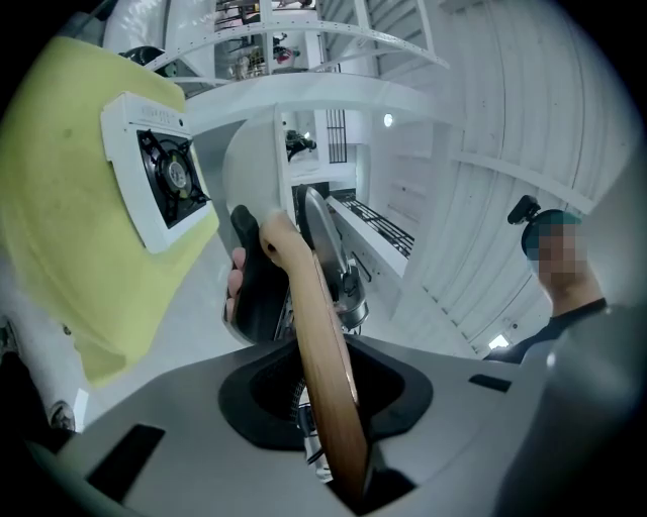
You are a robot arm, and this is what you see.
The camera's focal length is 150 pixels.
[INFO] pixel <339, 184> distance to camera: 590.3 centimetres
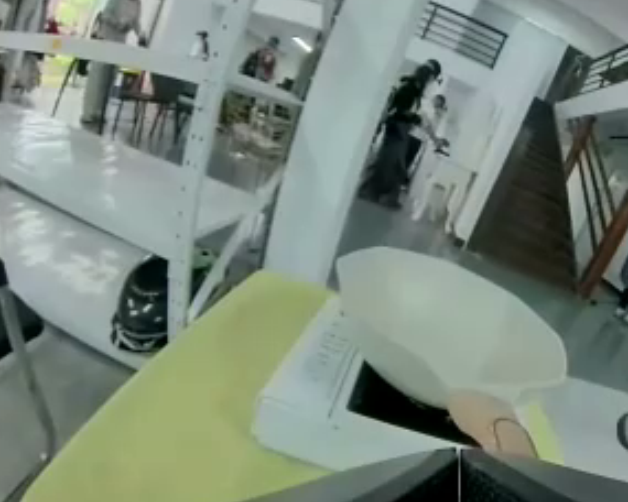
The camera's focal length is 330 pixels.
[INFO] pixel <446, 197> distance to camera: 320.9 centimetres
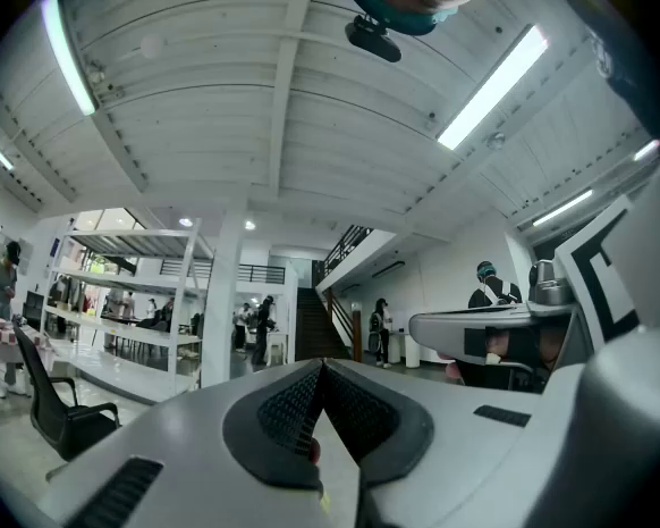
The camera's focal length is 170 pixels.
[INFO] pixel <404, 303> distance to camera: 379.0 centimetres
